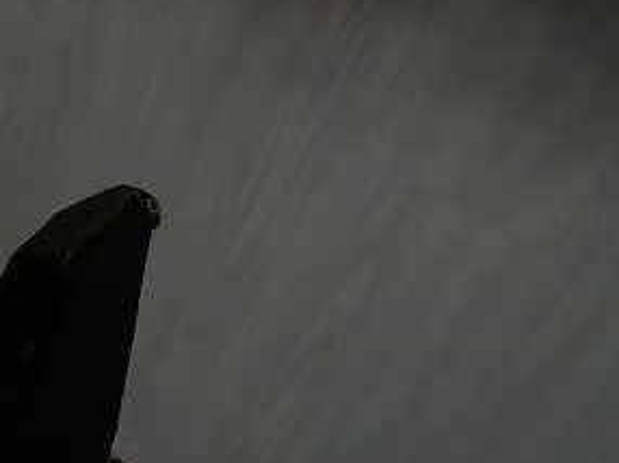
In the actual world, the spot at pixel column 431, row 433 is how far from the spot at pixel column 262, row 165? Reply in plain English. Measured in 3D, the distance from the spot at pixel column 431, row 433 to the spot at pixel column 262, row 165 is 9.0 inches.
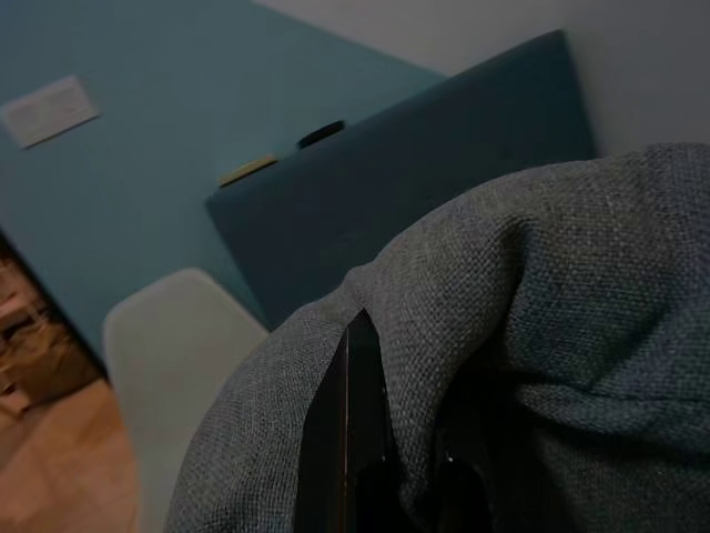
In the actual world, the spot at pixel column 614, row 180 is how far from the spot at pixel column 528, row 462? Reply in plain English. Measured in 3D, the distance from the spot at pixel column 614, row 180 to the spot at pixel column 528, row 462 is 2.1 inches.
